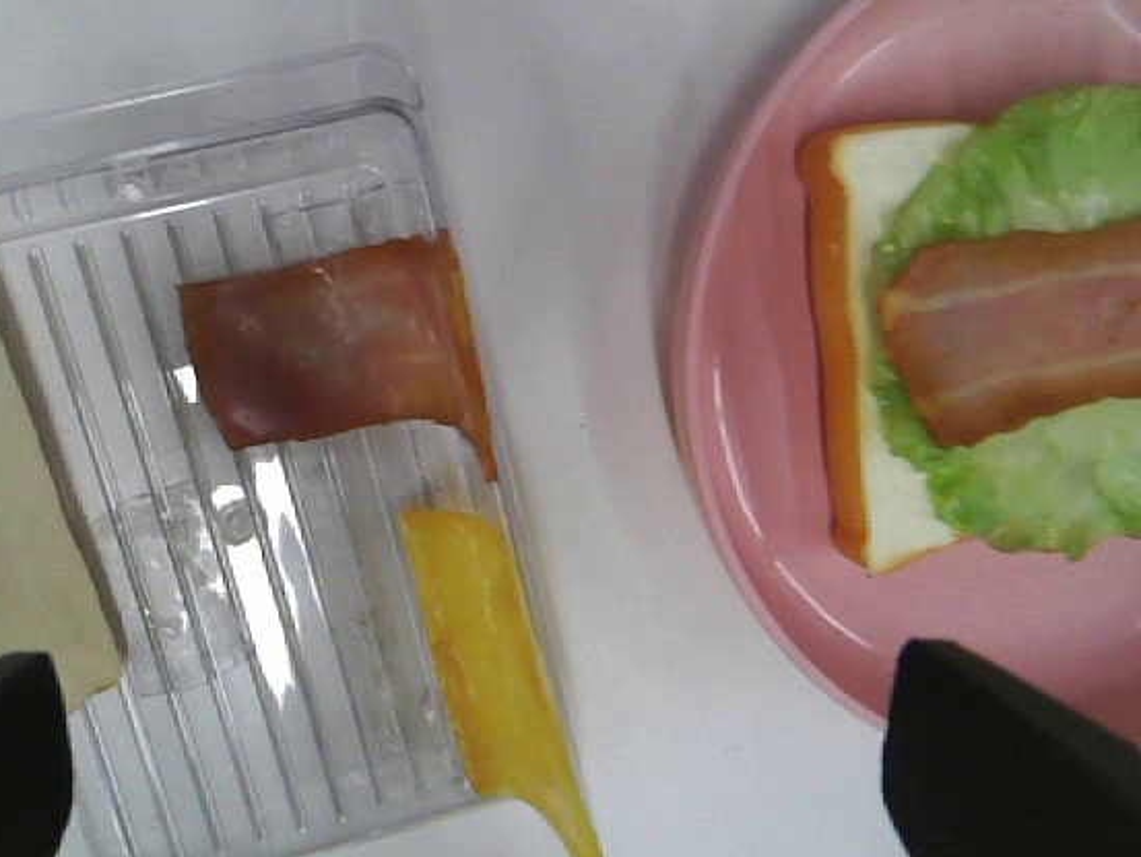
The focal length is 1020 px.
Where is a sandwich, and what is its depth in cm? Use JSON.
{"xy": [979, 246], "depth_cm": 24.0}
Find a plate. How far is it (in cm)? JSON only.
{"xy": [1055, 620], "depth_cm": 28.7}
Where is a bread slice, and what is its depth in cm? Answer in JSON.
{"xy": [859, 170], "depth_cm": 24.2}
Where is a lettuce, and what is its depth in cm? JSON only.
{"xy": [1055, 166], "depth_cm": 24.3}
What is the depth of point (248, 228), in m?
0.25
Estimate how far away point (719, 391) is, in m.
0.26
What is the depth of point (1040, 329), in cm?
24.5
